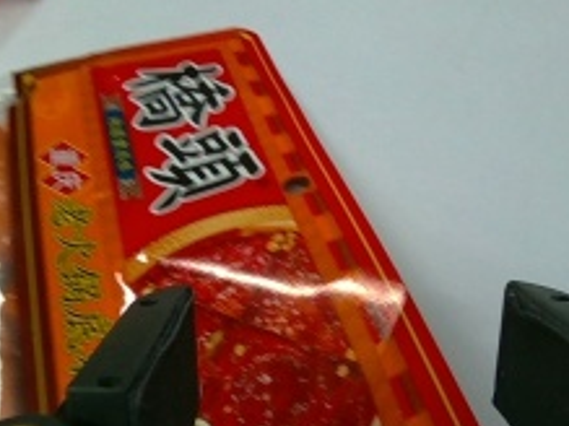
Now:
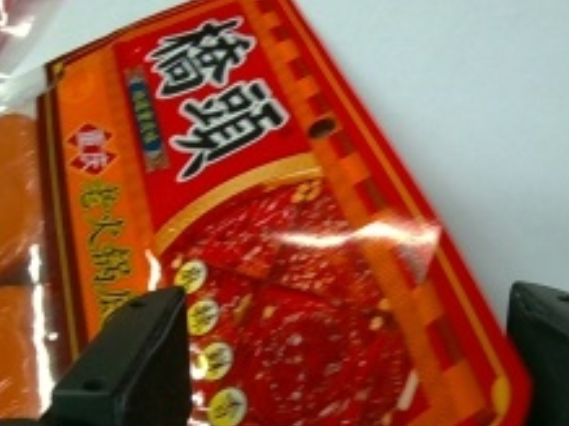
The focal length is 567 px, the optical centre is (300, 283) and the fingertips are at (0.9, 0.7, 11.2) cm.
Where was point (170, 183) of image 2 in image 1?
[143, 213]
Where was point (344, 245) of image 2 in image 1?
[315, 296]
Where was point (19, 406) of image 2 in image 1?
out of view
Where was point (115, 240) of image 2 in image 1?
[86, 262]
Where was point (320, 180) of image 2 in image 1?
[295, 233]
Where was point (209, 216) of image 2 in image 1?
[184, 252]
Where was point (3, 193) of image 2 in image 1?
out of view
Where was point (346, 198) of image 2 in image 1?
[319, 254]
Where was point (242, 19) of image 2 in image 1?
[222, 67]
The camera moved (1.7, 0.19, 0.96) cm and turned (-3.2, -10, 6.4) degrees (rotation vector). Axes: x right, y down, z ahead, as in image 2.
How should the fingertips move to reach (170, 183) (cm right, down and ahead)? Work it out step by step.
In image 1: (143, 213)
Lens distortion: small
Corrected for the turn = (143, 213) rotated by (3.2, 10, -6.4) degrees = (236, 196)
Parallax in x = 236 - 170 = 66 px
Pixels from centre = 236 - 300 = -64 px
Depth = (focal length * move right - pixels from centre * move ahead) / parallax = (567 * 1.7 - (-64) * 0.96) / 66 = (963.9 - (-61.44)) / 66 = 1025.34 / 66 = 15.5 cm
Right of the camera = (x - centre x) * depth / focal length = (170 - 300) * 15.5 / 567 = -3.6 cm
Down from the camera = (y - centre y) * depth / focal length = (183 - 283) * 15.5 / 567 = -2.7 cm
Offset = (right, down, depth) - fingertips = (-3.6, -2.7, 15.5) - (0.9, 0.7, 11.2) = (-4.5, -3.4, 4.3) cm
Between the fingers? no
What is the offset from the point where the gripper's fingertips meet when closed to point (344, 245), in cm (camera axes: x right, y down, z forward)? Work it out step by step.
In image 1: (315, 296)
Lens distortion: small
Corrected for the turn = (315, 296) rotated by (3.2, 10, -6.4) degrees = (415, 257)
Parallax in x = 415 - 344 = 71 px
Pixels from centre = 415 - 300 = 115 px
Depth = (focal length * move right - pixels from centre * move ahead) / parallax = (567 * 1.7 - 115 * 0.96) / 71 = (963.9 - 110.4) / 71 = 853.5 / 71 = 12.0 cm
Right of the camera = (x - centre x) * depth / focal length = (344 - 300) * 12.0 / 567 = 0.9 cm
Down from the camera = (y - centre y) * depth / focal length = (245 - 283) * 12.0 / 567 = -0.8 cm
Offset = (right, down, depth) - fingertips = (0.9, -0.8, 12.0) - (0.9, 0.7, 11.2) = (0.0, -1.5, 0.8) cm
Between the fingers? maybe
